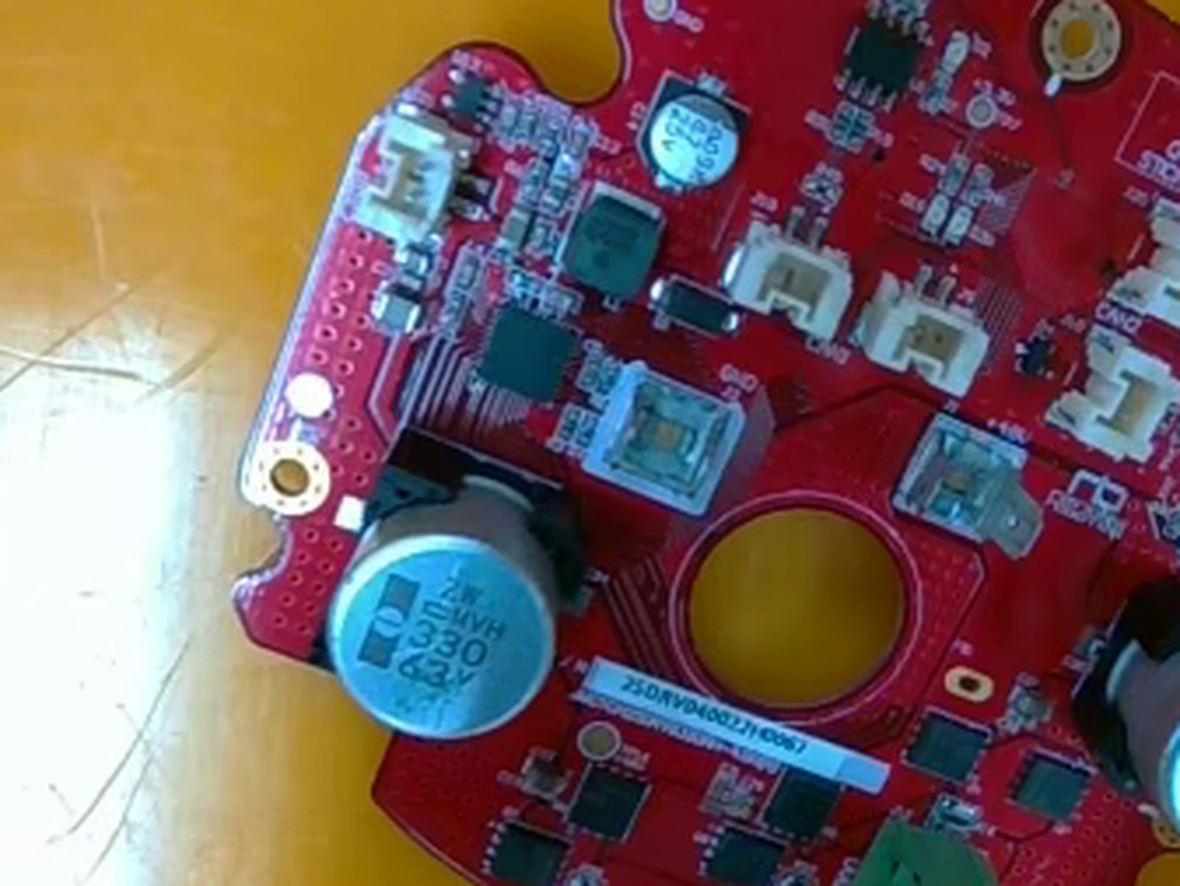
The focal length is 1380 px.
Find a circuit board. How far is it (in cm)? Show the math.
Location: (1038, 288)
Opposite edges: (459, 870), (1167, 19)
Span in pixels = √((1167 - 459)² + (870 - 19)²) = 1107 px
Actual span ≈ 9.1 cm
Distance = focal length · actual span / span in pixels = 1380 · 9.1 / 1107 = 11.3 cm
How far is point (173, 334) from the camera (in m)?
0.11
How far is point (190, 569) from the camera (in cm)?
11.5
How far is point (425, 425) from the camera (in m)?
0.11
